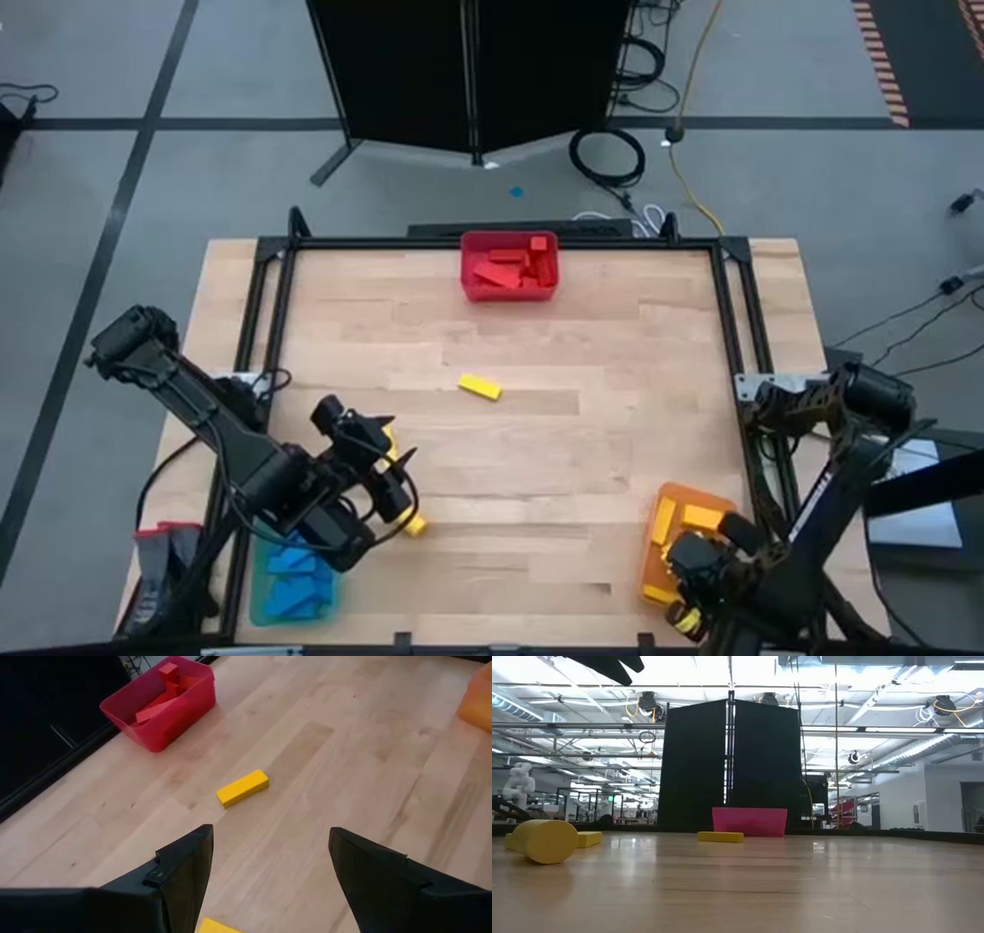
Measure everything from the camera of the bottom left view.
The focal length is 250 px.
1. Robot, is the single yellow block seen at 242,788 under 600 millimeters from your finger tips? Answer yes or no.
yes
